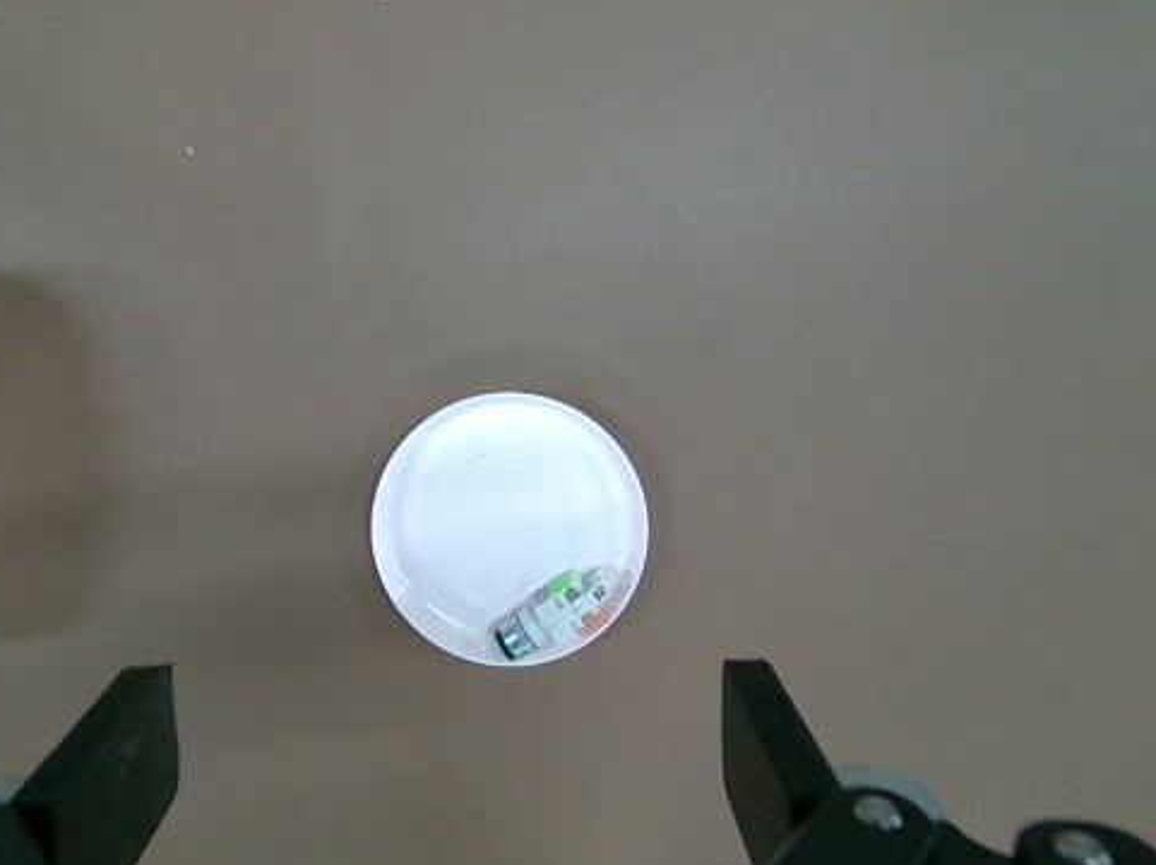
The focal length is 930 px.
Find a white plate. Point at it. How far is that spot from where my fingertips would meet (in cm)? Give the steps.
Where the fingertips would meet: at (448, 681), depth: about 16.4 cm
White plate: at (508, 493), depth: about 63.4 cm
Ahead = object depth - fingertip depth = 63.4 - 16.4 = 47.0 cm
Right of the fingertips: about 0.9 cm
Down from the fingertips: about 4.3 cm
Straight-line distance = sqrt(ahead^2 + right^2 + down^2) = sqrt(47.0^2 + 0.9^2 + 4.3^2) = 47.2 cm
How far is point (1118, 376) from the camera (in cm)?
62.0
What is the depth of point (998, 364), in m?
0.622
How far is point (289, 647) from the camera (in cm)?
64.4
